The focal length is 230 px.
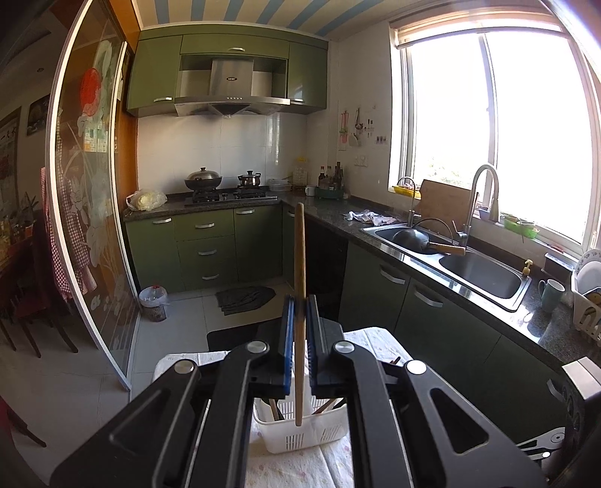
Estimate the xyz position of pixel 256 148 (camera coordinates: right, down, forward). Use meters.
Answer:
(-0.428, -0.987, 2.173)

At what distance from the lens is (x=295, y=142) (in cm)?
232.1

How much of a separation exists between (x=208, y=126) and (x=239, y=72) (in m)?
0.611

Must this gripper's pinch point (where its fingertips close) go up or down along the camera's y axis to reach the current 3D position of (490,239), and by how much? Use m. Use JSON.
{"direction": "up", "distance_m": 0.067}

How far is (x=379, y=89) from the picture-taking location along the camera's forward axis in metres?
1.384

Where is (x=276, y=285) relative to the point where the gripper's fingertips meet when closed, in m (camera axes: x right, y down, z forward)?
(-0.205, 0.333, 2.003)

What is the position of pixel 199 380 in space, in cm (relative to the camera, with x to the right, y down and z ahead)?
(-3.5, 4.7, 6.6)

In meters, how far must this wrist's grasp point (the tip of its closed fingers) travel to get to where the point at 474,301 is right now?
0.675

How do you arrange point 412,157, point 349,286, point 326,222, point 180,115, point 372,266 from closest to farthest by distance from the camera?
1. point 372,266
2. point 349,286
3. point 326,222
4. point 412,157
5. point 180,115

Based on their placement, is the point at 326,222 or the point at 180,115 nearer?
the point at 326,222

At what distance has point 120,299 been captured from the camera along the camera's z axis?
3.921 feet

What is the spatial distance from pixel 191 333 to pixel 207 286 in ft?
1.648

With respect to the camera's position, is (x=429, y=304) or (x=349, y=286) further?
(x=349, y=286)

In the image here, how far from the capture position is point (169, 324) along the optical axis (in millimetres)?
1520

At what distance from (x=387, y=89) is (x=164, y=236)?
201.7cm

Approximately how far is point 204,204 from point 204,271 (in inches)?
22.18

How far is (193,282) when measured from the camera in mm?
1816

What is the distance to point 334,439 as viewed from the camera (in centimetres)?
28.7

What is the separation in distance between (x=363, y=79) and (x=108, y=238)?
2.234 meters

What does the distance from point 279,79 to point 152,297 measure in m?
2.217

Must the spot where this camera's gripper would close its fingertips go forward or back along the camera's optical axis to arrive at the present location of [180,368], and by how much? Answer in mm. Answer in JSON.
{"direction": "back", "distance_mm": 67}

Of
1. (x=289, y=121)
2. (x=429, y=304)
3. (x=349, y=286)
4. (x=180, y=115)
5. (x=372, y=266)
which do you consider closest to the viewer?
(x=429, y=304)

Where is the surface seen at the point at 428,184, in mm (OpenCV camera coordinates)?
(805, -381, 1237)

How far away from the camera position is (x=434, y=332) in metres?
0.677

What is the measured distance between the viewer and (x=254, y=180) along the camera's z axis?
6.494ft

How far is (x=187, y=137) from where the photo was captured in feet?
6.061
